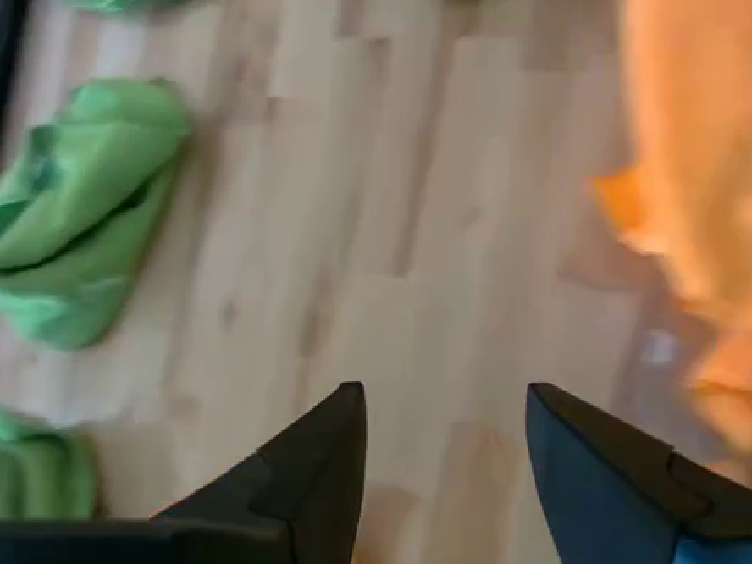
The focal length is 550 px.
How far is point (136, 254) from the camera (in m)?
0.404
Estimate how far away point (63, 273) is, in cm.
37.9
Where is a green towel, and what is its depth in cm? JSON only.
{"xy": [66, 219], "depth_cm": 37.4}
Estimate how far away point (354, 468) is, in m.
0.094
